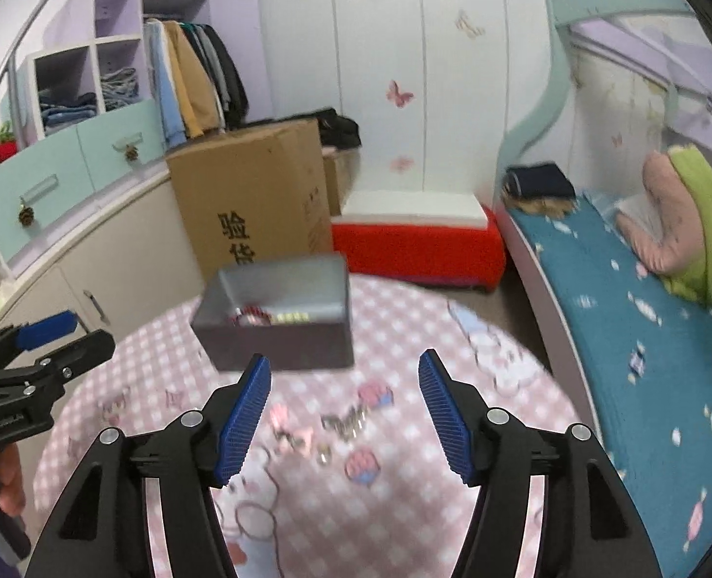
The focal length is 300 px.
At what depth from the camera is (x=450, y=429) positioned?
0.267 ft

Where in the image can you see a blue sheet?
(638, 333)

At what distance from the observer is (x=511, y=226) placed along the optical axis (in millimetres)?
1167

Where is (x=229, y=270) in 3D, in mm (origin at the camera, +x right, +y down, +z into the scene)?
(-139, -21, 309)

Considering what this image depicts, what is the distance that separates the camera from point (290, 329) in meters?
0.24

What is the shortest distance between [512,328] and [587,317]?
56.8cm

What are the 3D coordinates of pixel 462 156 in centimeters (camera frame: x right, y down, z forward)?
(53.5, -65.2, 132.5)

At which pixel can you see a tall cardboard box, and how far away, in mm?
(260, 202), 839 mm

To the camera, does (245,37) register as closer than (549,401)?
No

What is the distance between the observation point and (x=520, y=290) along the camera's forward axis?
1.41m

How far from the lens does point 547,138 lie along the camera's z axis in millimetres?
1138

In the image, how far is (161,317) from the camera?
1.145 ft

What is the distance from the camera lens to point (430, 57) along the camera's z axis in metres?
1.04

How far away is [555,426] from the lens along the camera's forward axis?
20.1 cm

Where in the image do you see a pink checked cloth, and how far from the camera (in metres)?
(386,508), 0.173 metres

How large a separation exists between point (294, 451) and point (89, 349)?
170mm

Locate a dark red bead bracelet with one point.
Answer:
(247,316)

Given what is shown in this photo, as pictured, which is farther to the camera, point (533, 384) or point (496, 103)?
point (496, 103)

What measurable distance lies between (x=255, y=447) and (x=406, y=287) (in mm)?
246

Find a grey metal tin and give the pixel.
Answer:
(279,333)

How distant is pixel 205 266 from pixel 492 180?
1.41 m

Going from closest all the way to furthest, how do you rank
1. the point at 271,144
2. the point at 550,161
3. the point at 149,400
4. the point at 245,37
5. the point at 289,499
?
the point at 289,499
the point at 149,400
the point at 271,144
the point at 245,37
the point at 550,161

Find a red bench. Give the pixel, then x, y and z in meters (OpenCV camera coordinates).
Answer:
[420,251], at (0.280, -0.164, 1.282)
